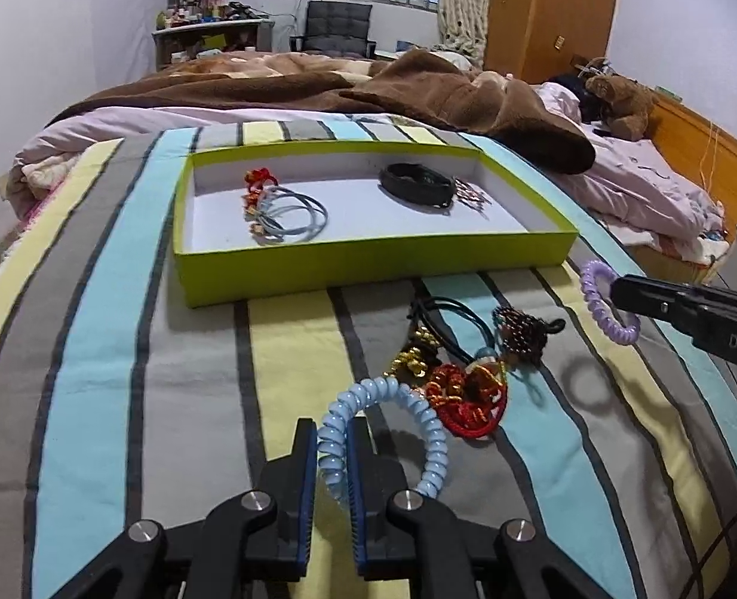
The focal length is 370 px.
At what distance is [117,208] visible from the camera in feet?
0.801

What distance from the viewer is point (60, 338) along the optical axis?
14.5 centimetres

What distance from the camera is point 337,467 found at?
0.106 meters

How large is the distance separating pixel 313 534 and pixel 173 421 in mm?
73

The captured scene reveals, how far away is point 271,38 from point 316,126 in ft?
7.771

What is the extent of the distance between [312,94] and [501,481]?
829 millimetres

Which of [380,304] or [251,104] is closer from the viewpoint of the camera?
[380,304]

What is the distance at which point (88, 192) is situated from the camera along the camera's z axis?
10.34 inches

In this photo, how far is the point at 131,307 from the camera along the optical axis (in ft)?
0.557

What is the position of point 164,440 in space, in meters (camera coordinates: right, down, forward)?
(-0.081, 0.056, 0.123)

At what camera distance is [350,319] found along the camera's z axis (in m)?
0.189

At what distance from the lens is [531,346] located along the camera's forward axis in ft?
0.600

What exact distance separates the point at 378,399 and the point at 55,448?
142 mm

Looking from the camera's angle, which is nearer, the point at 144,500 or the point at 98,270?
the point at 144,500

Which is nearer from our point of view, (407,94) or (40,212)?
(40,212)

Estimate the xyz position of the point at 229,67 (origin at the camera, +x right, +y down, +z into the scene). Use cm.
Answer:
(-37.8, -68.7, 85.9)

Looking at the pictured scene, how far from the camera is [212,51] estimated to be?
1.832 meters
